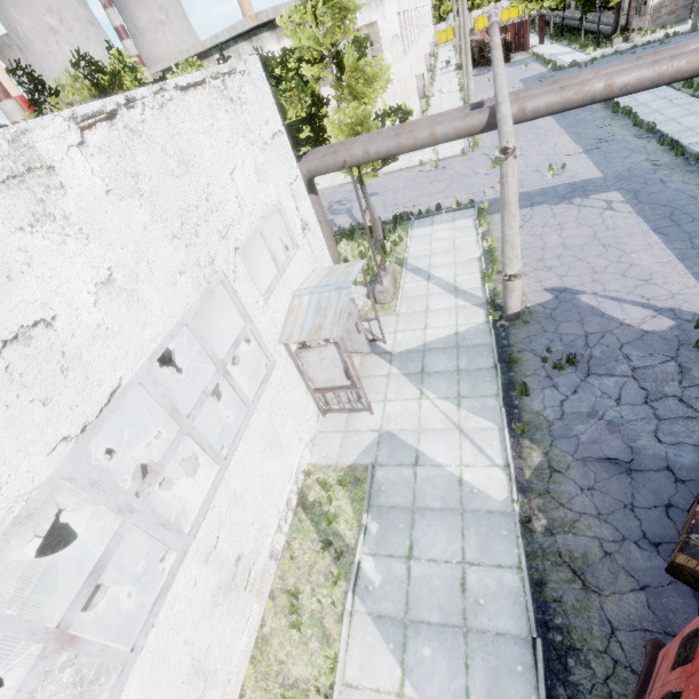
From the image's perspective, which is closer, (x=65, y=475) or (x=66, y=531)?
(x=65, y=475)

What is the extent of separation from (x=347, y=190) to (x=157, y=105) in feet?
69.5

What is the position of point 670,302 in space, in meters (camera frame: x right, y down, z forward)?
(8.78, -1.27, 9.84)

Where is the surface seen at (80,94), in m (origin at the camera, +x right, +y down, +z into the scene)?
(-11.32, -10.74, 15.74)

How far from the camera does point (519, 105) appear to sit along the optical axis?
9119 mm

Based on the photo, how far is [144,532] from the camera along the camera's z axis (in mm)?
5018

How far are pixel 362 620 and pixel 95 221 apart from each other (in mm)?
7582

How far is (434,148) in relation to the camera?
25427mm

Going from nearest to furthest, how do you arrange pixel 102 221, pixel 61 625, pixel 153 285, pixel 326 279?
pixel 61 625 < pixel 102 221 < pixel 153 285 < pixel 326 279

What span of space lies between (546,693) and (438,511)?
3.02m

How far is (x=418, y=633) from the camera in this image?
20.3 feet

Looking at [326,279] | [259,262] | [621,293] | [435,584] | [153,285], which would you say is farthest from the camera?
[259,262]

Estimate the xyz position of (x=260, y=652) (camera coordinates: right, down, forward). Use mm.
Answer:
(-1621, 5535, 6658)

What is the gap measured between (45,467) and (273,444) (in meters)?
4.49

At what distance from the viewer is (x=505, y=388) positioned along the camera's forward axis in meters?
9.37

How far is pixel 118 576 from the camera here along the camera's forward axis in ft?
28.1

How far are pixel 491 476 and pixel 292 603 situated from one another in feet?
15.5

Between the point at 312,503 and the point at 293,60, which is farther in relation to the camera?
the point at 293,60

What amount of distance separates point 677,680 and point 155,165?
27.2 ft

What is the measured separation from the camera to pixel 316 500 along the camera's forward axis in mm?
8594

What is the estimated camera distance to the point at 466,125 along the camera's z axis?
31.4 ft

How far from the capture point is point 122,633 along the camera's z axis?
756 centimetres
